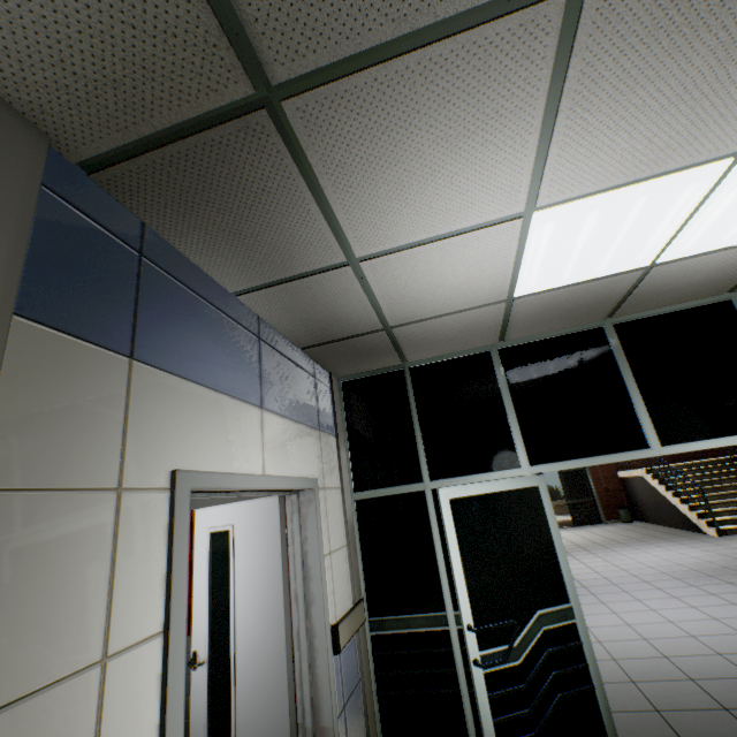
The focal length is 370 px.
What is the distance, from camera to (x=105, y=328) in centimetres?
138

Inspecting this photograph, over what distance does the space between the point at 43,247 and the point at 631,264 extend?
3.31 meters

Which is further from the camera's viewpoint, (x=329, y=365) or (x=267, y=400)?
(x=329, y=365)

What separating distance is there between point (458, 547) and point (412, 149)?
9.32 ft

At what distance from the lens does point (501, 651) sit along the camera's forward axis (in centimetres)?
278

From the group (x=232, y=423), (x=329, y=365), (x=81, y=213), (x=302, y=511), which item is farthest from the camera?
(x=329, y=365)

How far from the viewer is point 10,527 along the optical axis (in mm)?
974

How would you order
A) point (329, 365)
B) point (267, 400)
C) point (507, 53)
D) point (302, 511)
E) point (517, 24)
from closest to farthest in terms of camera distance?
point (517, 24), point (507, 53), point (267, 400), point (302, 511), point (329, 365)

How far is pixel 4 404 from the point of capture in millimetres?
1018

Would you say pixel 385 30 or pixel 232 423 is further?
pixel 232 423

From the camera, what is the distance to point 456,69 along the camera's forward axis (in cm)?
126

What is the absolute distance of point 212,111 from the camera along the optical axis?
1.29 m

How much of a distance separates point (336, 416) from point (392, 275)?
6.07ft

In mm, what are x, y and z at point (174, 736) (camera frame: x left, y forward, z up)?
(666, 1265, -1263)

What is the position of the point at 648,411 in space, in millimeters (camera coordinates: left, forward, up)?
(-2494, 3277, -384)

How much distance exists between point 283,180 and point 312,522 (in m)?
2.30

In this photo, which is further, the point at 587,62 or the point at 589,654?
the point at 589,654

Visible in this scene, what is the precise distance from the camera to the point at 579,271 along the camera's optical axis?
8.67 feet

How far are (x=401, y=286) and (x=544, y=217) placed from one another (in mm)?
926

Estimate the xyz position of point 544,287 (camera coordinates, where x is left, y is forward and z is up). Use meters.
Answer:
(-1.33, 2.80, 0.62)

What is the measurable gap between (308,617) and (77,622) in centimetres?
186

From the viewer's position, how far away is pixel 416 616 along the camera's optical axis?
3.25 m

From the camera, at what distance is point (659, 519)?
12.0m
